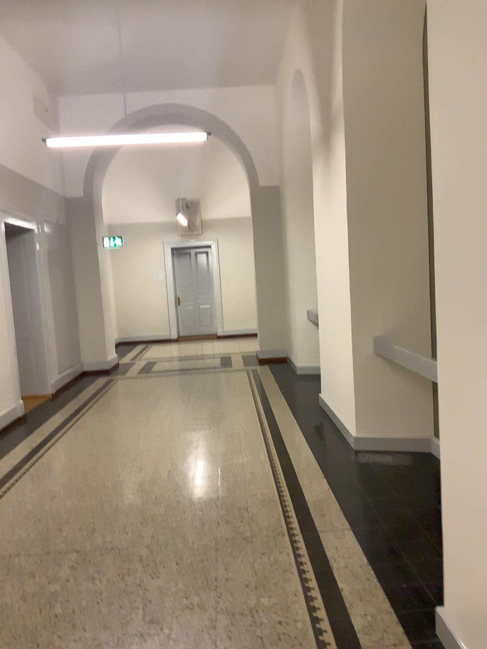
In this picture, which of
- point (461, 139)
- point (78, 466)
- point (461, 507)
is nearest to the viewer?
point (461, 139)

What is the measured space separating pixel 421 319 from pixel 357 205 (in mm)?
1071

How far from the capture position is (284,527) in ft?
10.6

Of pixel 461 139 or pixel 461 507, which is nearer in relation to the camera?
pixel 461 139

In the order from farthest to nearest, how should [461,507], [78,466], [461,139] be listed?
1. [78,466]
2. [461,507]
3. [461,139]

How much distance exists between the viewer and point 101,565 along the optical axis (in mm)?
2926

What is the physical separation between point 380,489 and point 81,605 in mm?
2036

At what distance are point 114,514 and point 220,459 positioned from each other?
108 centimetres

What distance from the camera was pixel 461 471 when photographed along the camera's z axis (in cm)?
200

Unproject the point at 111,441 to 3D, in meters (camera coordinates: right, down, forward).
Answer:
(-1.16, 1.10, 4.77)

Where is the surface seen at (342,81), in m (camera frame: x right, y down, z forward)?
(0.82, -1.95, 4.45)

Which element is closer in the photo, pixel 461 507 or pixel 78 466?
pixel 461 507

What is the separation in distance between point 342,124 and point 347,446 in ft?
8.77

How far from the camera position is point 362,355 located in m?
4.55

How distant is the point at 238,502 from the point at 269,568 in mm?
850

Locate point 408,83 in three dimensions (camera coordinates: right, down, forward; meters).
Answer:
(1.29, -1.81, 4.18)

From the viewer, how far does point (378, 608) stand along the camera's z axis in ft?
7.82

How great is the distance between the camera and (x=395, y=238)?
4375 millimetres

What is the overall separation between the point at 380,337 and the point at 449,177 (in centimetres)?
272

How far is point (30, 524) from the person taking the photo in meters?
3.44

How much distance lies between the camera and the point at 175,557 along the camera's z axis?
2.95 m

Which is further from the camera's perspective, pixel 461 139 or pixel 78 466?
pixel 78 466

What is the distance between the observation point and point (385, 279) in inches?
174
